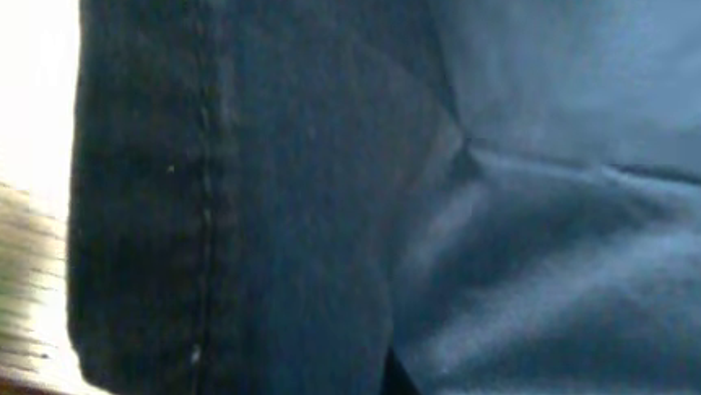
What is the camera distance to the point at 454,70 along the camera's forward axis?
16.7 cm

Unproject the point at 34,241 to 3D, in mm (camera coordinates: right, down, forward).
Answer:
(-94, 13, 157)

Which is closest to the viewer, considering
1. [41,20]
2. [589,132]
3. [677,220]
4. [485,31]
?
[41,20]

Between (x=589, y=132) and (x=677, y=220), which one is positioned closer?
(x=589, y=132)

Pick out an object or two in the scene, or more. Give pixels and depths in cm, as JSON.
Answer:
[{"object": "cloth", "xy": [555, 122], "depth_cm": 18.6}]

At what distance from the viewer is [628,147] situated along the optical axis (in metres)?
0.198

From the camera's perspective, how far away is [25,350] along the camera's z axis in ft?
0.572

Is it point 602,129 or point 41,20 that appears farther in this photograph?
point 602,129

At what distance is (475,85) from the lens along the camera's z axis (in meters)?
0.171

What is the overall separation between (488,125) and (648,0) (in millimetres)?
65

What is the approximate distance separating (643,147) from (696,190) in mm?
39

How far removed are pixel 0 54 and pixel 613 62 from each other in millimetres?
185

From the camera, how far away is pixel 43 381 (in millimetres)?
182

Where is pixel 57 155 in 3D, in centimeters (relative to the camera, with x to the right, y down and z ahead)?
(-8.2, -1.2, 14.6)

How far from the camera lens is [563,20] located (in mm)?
166

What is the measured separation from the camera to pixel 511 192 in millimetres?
192

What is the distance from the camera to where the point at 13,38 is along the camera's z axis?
129mm

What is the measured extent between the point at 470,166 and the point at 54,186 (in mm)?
131
